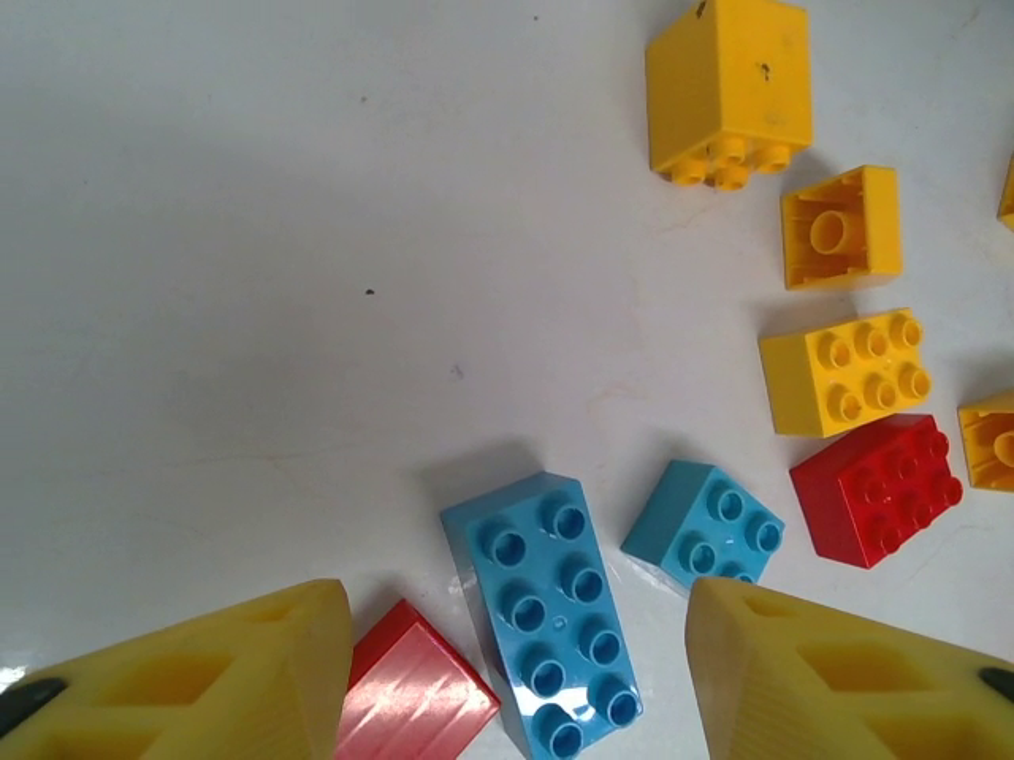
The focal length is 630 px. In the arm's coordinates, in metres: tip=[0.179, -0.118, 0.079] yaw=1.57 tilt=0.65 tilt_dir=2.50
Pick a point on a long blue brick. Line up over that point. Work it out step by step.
Long blue brick: at (547, 610)
Where the gripper would land: (406, 535)
Error right in the image ~ 0.027 m
Error up in the image ~ -0.016 m
Image right, in the arm's axes = (cos(yaw), sin(yaw)) = (cos(1.57), sin(1.57)) = (0.001, 1.000)
Image up, in the arm's axes = (-sin(yaw), cos(yaw)) = (-1.000, 0.001)
Move = error right * image right + error up * image up = 0.027 * (0.001, 1.000) + (-0.016) * (-1.000, 0.001) = (0.016, 0.027) m
Target = tip + move = (0.179, -0.118) + (0.016, 0.027) = (0.195, -0.091) m
Length of the move = sqrt(0.016**2 + 0.027**2) = 0.031 m
Lined up before the move (within 0.02 m)? 0.031 >= 0.02, so no
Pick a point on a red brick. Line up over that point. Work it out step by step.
Red brick: at (415, 689)
Where the gripper would land: (406, 535)
Error right in the image ~ -0.001 m
Error up in the image ~ -0.033 m
Image right, in the arm's axes = (cos(yaw), sin(yaw)) = (cos(1.57), sin(1.57)) = (0.001, 1.000)
Image up, in the arm's axes = (-sin(yaw), cos(yaw)) = (-1.000, 0.001)
Move = error right * image right + error up * image up = -0.001 * (0.001, 1.000) + (-0.033) * (-1.000, 0.001) = (0.033, -0.001) m
Target = tip + move = (0.179, -0.118) + (0.033, -0.001) = (0.212, -0.119) m
Length of the move = sqrt(0.033**2 + (-0.001)**2) = 0.033 m
Lined up before the move (within 0.02 m)? 0.033 >= 0.02, so no
